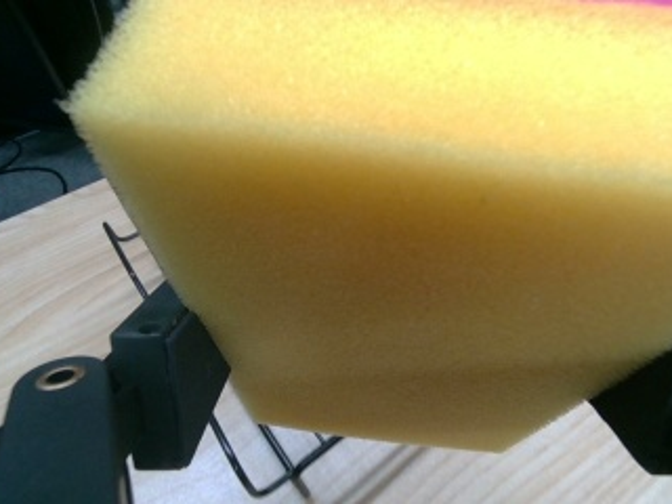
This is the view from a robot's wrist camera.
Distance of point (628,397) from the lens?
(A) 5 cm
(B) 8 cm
B

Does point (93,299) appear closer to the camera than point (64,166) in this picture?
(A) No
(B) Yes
B

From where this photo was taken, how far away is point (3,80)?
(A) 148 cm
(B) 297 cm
A

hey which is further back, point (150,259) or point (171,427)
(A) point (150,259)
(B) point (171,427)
A

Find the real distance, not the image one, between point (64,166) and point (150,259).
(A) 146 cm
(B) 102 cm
A

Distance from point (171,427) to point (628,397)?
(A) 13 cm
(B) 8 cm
B

